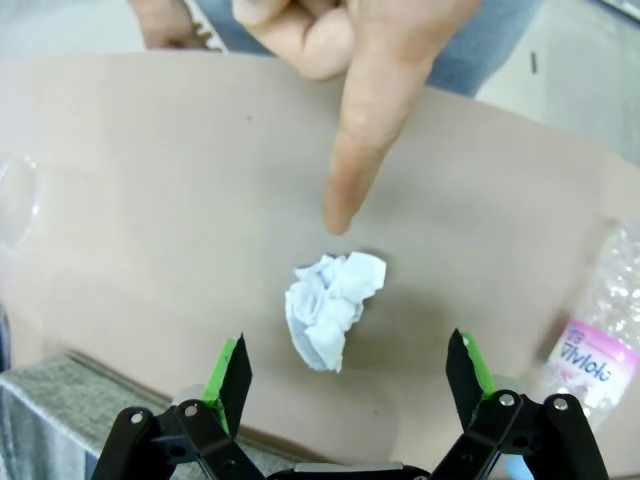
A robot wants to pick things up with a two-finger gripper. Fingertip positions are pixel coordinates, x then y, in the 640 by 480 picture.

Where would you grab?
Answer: [[273, 309], [385, 313]]

